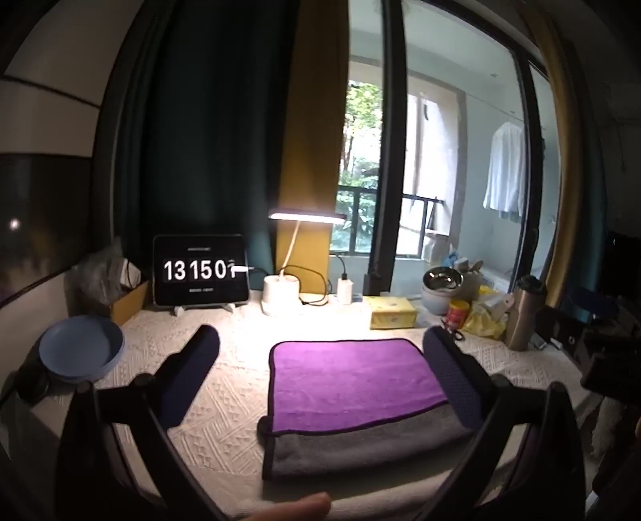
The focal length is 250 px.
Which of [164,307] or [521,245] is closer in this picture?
[164,307]

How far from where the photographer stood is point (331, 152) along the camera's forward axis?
1.793 ft

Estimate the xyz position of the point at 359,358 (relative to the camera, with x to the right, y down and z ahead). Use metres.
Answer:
(0.079, 0.186, 0.434)

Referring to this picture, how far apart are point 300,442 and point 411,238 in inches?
100.76

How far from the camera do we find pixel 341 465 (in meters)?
0.20

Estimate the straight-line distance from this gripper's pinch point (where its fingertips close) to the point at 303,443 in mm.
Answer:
213

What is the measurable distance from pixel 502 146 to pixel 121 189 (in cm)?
237.0

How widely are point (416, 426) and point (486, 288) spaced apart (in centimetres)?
63.0

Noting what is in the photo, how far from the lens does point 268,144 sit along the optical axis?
53.7cm

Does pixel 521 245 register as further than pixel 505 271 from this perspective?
No

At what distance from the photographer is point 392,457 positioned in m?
0.20

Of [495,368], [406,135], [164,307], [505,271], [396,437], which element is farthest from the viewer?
[505,271]

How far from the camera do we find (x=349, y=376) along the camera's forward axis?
0.38 metres

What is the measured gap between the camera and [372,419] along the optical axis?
28.6 cm

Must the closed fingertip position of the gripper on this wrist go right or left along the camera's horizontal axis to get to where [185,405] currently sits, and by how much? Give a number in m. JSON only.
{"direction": "left", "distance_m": 0.051}

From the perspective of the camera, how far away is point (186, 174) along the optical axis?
0.54 m

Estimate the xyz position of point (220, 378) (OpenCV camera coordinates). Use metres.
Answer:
(-0.157, 0.192, 0.342)

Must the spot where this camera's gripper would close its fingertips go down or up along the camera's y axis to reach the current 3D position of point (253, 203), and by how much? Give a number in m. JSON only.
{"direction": "up", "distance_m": 0.174}

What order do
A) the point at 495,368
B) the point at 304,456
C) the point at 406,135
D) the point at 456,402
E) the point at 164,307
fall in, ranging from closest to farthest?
the point at 456,402, the point at 304,456, the point at 495,368, the point at 164,307, the point at 406,135

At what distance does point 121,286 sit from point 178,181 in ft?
1.00

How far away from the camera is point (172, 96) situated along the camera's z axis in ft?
1.48

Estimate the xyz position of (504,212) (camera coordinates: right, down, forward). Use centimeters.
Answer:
(158.9, -40.2, 162.4)

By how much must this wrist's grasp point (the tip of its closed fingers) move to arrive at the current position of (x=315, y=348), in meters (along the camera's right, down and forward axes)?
(-0.005, 0.139, 0.326)

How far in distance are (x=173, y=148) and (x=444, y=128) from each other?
262.8cm

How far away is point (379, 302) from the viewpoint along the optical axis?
1.903 ft

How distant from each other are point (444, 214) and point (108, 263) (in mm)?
2659

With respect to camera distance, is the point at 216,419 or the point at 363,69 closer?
the point at 216,419
